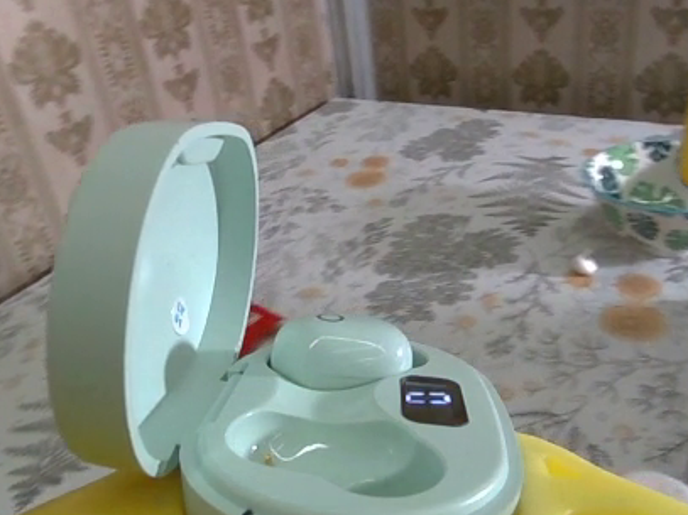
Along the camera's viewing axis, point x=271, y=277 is 51.6 centimeters out.
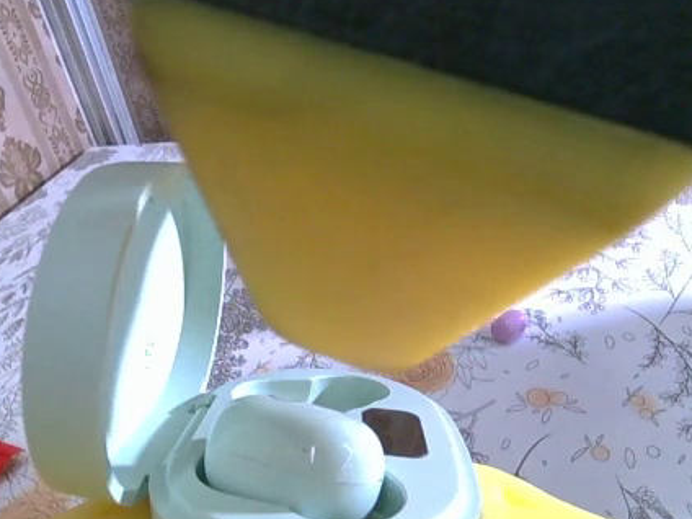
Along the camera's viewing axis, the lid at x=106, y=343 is 6.2 centimeters out.
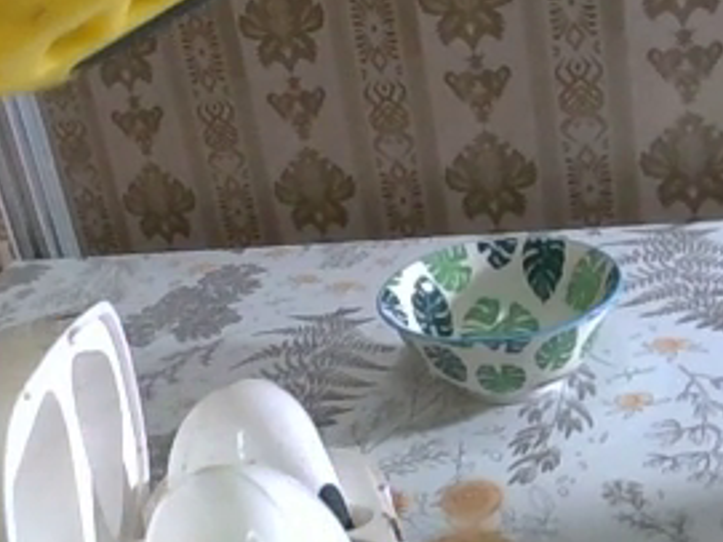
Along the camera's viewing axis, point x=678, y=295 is 61.6 centimeters out.
